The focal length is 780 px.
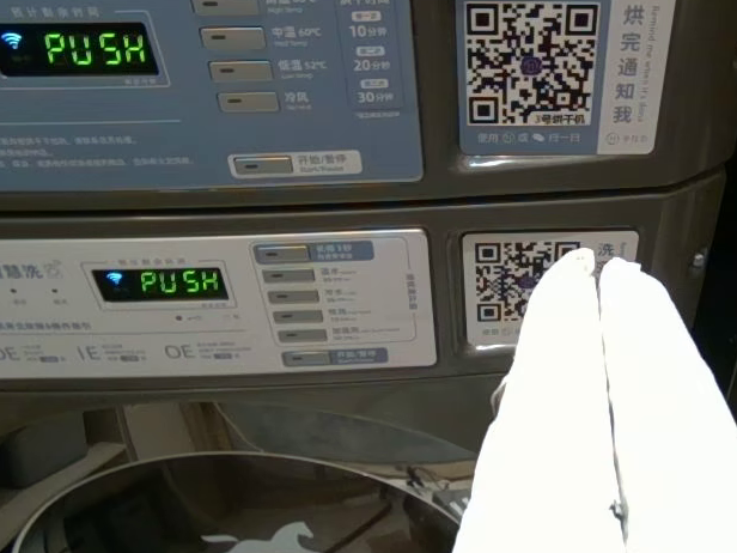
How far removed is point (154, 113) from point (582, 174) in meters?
0.21

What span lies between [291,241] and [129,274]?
0.09m

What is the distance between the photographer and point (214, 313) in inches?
18.75

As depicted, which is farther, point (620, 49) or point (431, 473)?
point (431, 473)

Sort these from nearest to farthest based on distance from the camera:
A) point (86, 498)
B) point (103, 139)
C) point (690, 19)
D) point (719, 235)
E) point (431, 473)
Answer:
point (690, 19) < point (103, 139) < point (719, 235) < point (431, 473) < point (86, 498)

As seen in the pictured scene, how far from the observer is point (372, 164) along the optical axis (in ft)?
1.33

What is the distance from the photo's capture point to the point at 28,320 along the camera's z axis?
49.7 centimetres

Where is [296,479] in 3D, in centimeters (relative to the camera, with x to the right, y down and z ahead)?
(-5.4, 15.7, 61.9)

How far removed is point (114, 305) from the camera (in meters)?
0.48

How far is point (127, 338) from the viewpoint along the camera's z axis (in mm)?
496

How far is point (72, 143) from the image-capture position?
41.4 centimetres

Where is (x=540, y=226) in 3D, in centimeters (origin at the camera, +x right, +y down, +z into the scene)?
(9.6, -2.8, 42.8)

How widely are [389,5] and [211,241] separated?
0.531 ft

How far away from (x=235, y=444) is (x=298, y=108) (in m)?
0.27

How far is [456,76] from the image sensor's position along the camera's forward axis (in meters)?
0.38

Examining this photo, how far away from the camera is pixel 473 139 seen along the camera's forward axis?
39.8cm

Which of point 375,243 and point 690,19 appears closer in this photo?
point 690,19

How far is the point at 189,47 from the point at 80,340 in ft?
0.68

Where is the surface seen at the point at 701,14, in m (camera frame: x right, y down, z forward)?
(0.156, -0.124, 0.352)

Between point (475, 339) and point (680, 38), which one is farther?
point (475, 339)

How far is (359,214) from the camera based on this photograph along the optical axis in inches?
16.80

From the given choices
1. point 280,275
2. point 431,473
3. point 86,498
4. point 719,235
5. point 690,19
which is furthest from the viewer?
point 86,498

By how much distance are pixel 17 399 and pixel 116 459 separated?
0.08m
